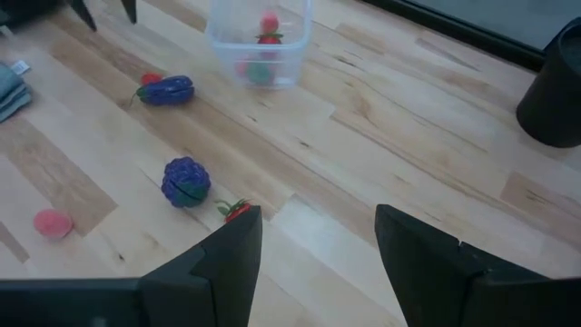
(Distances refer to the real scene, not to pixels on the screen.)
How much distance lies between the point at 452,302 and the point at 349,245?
0.256 meters

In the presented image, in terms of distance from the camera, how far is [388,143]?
1.214 ft

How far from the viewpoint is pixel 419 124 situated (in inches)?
15.07

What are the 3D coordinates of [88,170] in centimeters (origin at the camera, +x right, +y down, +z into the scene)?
(-24.5, 0.6, 35.2)

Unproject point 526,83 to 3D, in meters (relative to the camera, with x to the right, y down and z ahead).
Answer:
(0.335, -0.118, 0.417)

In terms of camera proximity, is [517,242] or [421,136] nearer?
[517,242]

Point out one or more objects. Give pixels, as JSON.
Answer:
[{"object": "tupperware", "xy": [260, 41]}]

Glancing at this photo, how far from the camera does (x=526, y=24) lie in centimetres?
45.6

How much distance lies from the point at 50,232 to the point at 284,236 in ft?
0.783

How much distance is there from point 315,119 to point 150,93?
0.717 feet

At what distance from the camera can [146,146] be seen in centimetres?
36.9

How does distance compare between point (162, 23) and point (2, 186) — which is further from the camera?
point (162, 23)

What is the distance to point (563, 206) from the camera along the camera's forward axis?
330 mm

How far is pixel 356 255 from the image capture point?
0.306 meters

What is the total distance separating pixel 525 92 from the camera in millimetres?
408

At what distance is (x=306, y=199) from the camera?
1.101ft

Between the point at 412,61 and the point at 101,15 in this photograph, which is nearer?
the point at 412,61

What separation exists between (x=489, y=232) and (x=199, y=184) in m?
0.314
